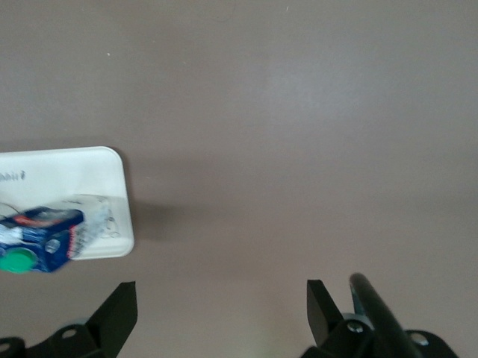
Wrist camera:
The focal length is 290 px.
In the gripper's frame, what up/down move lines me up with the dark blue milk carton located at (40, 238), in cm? The up/down offset of the dark blue milk carton located at (40, 238) from the tool axis, in the gripper's own frame, is 3.4 cm down.
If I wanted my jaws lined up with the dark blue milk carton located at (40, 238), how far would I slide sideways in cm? Roughly 23.4 cm left for the dark blue milk carton located at (40, 238).
